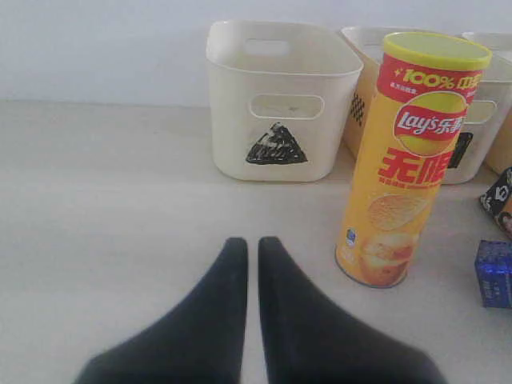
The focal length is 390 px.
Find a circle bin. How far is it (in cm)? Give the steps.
Location: (283, 78)
Edges: (209, 99), (348, 103)
Size in pixels = sqrt((348 - 209)^2 + (103 - 99)^2) = 139 px
Actual size ≈ 14.9 cm
Depth = focal length * actual size / size in pixels = 390 * 14.9 / 139 = 41.8 cm
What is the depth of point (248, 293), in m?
0.10
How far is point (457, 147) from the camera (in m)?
0.46
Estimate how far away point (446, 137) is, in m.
0.26
